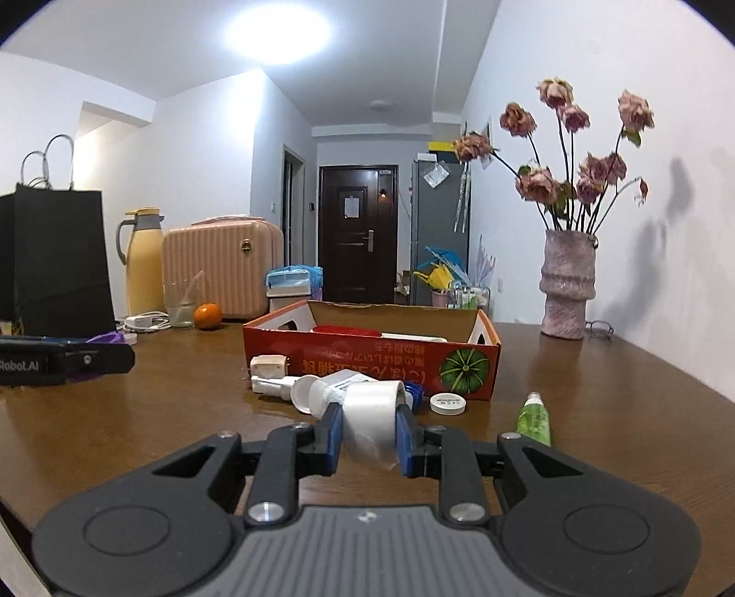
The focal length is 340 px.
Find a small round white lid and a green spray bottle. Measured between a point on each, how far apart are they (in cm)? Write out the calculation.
Small round white lid: pixel (448, 404), depth ≈ 36.0 cm
Green spray bottle: pixel (533, 418), depth ≈ 28.8 cm
Offset across the image ≈ 6.8 cm
Depth offset = 36.0 - 28.8 = 7.2 cm
Distance = √(offset across the image² + depth offset²) = √(6.8² + 7.2²) = 9.9 cm
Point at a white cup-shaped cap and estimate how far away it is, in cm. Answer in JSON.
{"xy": [370, 413], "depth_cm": 13.2}
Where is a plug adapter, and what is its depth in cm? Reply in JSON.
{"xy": [269, 367], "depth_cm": 39.3}
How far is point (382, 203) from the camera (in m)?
4.756
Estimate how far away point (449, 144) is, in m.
3.020
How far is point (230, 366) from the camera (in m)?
0.487
